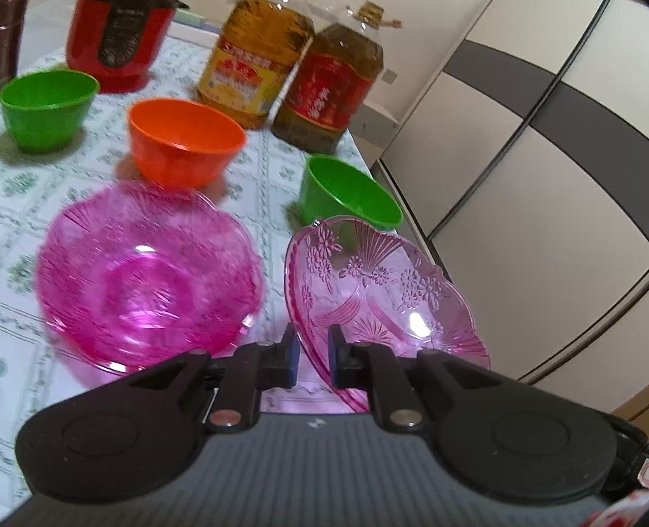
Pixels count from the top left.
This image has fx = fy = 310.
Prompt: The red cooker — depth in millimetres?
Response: 327 millimetres.

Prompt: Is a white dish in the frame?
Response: No.

